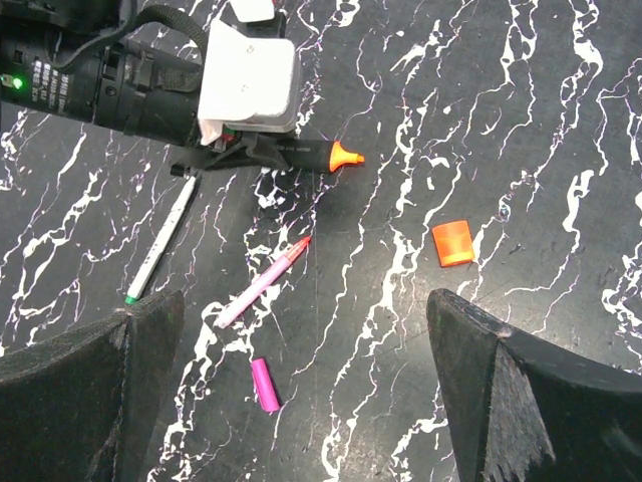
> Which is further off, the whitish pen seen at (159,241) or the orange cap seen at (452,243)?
I'd go with the whitish pen.
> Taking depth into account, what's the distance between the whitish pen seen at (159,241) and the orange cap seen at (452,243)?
Close to 25.6 centimetres.
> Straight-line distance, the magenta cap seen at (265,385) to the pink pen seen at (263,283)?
About 8.1 centimetres, straight-line.
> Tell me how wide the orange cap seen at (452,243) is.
About 2.8 centimetres, judging by the image.
